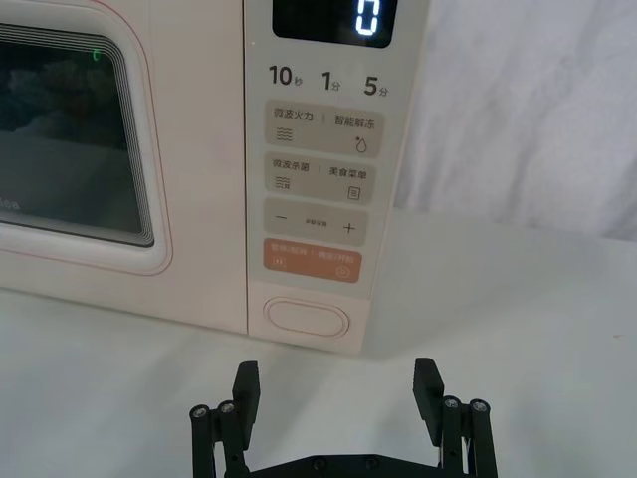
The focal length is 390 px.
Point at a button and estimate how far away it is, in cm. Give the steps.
Pixel: (291, 314)
Endpoints: (263, 309), (348, 325)
Size in the image = √((348 - 263)² + (325 - 309)²) = 86 px
True size ≈ 5.8 cm
Depth = focal length · true size / size in the image = 390 · 5.8 / 86 = 26.3 cm
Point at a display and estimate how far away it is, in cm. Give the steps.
Pixel: (350, 22)
Endpoints: (273, 23), (393, 23)
Size in the image = 393 - 273 = 120 px
True size ≈ 5.3 cm
Depth = focal length · true size / size in the image = 390 · 5.3 / 120 = 17.2 cm
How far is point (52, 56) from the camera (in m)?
0.201
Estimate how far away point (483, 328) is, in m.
0.332
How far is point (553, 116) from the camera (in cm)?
49.3
